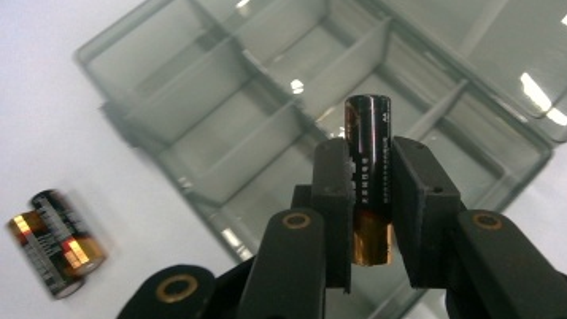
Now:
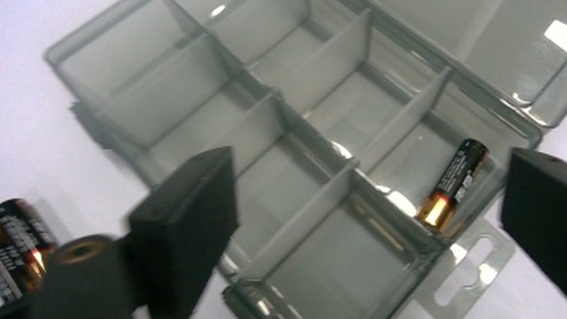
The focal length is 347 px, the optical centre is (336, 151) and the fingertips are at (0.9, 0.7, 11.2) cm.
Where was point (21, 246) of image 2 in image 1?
[58, 235]
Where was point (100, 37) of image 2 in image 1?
[127, 37]
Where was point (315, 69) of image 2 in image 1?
[336, 75]
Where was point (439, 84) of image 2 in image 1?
[455, 94]
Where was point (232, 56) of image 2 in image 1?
[254, 58]
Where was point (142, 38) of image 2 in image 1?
[165, 37]
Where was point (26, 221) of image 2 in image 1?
[61, 211]
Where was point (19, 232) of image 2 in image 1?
[55, 222]
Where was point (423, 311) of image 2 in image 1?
[428, 309]
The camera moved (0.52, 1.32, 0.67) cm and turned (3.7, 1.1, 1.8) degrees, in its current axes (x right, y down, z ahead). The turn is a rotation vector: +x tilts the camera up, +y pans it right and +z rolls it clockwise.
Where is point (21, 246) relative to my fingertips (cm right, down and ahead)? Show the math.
Match in image 1: (58, 235)
Lens distortion: small
With the camera's turn undone = (58, 235) rotated by (-3.7, -1.1, -1.8) degrees = (45, 270)
Shift in x = 45 - 21 = 24 px
Pixels from centre = 45 - 336 = -291 px
Depth = (focal length × move right - pixels from centre × move ahead) / shift = (347 × 0.52 - (-291) × 0.67) / 24 = (180.44 - (-194.97)) / 24 = 375.41 / 24 = 15.6 cm
Right of the camera = (x - centre x) × depth / focal length = (21 - 336) × 15.6 / 347 = -14.2 cm
Down from the camera = (y - centre y) × depth / focal length = (246 - 151) × 15.6 / 347 = 4.3 cm
From the fingertips = (right, down, depth) - fingertips = (-14.2, 4.3, 15.6) - (0.9, 0.7, 11.2) = (-15.1, 3.6, 4.4) cm
Would the fingertips close on that exact spot? no
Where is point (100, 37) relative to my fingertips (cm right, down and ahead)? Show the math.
Match in image 1: (127, 37)
Lens distortion: small
With the camera's turn undone = (127, 37) rotated by (-3.7, -1.1, -1.8) degrees = (119, 67)
Shift in y = 67 - 37 = 30 px
Pixels from centre = 67 - 151 = -84 px
Depth = (focal length × move down - pixels from centre × move ahead) / shift = (347 × 1.32 - (-84) × 0.67) / 30 = (458.04 - (-56.28)) / 30 = 514.32 / 30 = 17.1 cm
Right of the camera = (x - centre x) × depth / focal length = (100 - 336) × 17.1 / 347 = -11.6 cm
Down from the camera = (y - centre y) × depth / focal length = (37 - 151) × 17.1 / 347 = -5.6 cm
From the fingertips = (right, down, depth) - fingertips = (-11.6, -5.6, 17.1) - (0.9, 0.7, 11.2) = (-12.5, -6.3, 5.9) cm
Would the fingertips close on that exact spot? no
